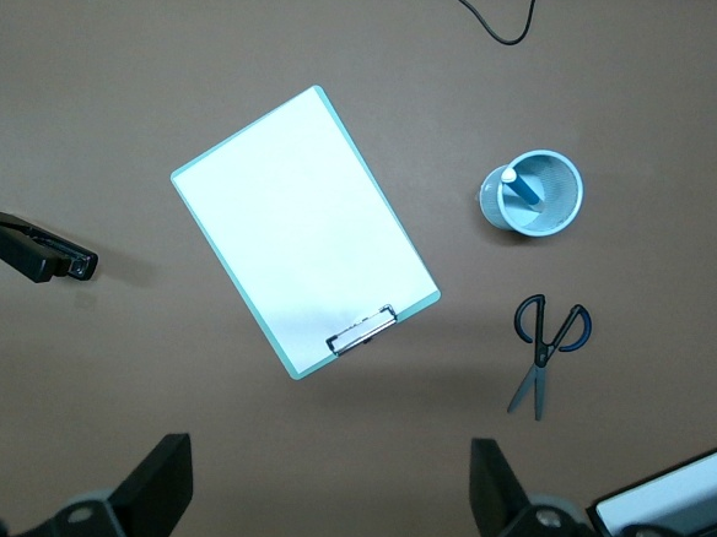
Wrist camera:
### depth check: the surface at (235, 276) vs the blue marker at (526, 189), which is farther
surface at (235, 276)

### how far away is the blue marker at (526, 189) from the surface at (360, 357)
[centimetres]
28.8

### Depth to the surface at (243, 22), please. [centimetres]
59.1

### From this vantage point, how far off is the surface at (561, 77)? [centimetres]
57.8

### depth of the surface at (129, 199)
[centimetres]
61.3

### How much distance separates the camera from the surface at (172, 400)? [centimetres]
63.0

